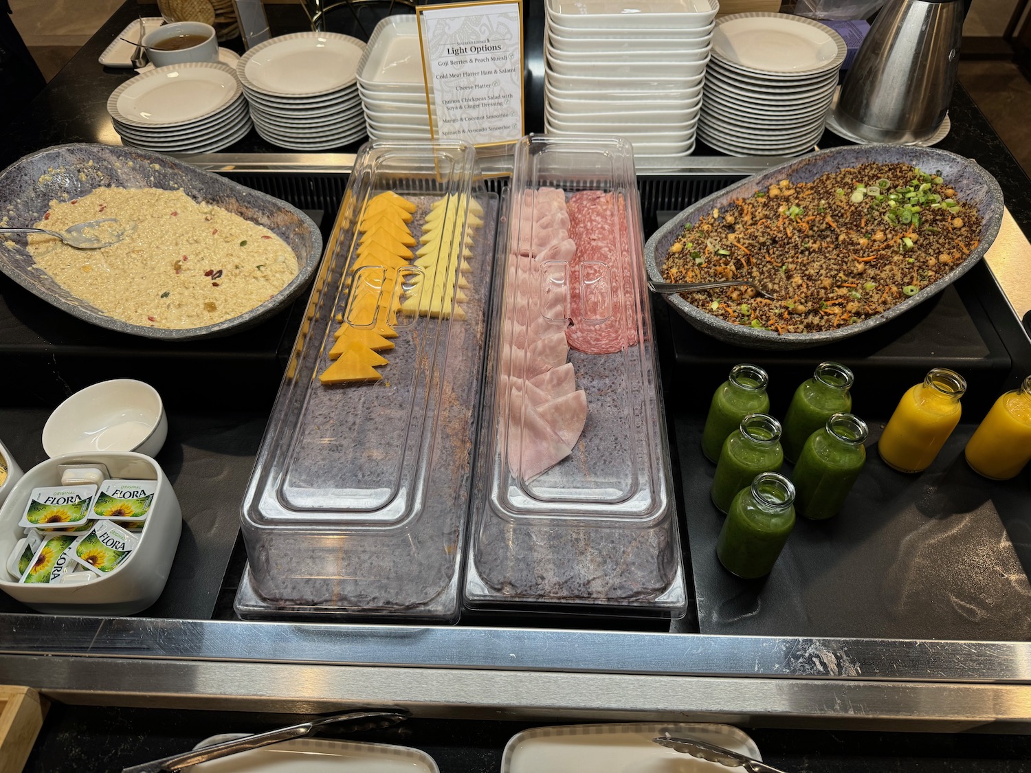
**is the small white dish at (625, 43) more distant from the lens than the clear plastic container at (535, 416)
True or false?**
True

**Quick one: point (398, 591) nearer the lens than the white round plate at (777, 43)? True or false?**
True

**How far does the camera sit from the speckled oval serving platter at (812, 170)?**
108.9 centimeters

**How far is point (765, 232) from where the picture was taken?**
102.7 centimeters

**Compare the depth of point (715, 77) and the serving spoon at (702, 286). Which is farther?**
Point (715, 77)

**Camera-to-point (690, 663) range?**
76.1 centimeters

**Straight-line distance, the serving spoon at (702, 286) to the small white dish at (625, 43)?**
29.8 centimeters

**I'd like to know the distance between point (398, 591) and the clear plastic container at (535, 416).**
19.4 centimeters

